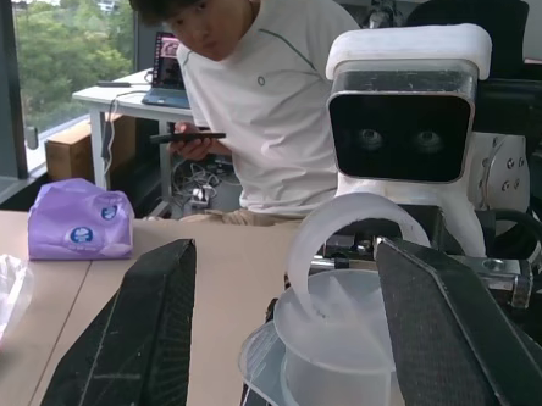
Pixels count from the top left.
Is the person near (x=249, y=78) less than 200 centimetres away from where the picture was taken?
Yes
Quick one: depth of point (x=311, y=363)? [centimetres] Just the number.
9.8
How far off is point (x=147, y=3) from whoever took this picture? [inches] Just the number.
33.5
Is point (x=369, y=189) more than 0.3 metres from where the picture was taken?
No
